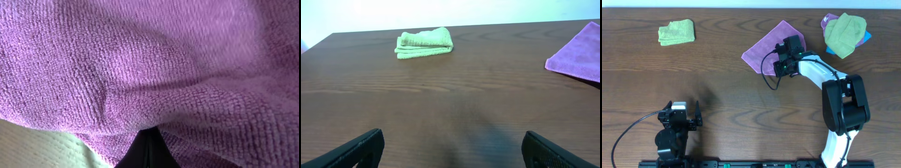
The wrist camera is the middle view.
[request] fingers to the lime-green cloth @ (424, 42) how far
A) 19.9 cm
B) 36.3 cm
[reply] B) 36.3 cm
